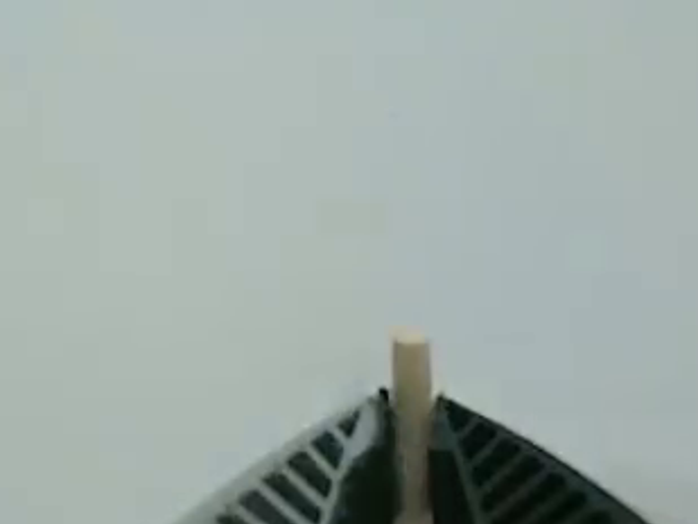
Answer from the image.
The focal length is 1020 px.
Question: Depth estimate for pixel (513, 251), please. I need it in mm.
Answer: about 498 mm

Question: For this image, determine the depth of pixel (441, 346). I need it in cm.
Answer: about 48.9 cm

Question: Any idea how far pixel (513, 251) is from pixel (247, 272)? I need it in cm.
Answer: about 12.9 cm

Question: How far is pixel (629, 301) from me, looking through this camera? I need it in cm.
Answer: about 50.0 cm

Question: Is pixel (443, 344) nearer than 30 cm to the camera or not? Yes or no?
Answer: no

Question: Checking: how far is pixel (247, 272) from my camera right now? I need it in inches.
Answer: about 19.5 in

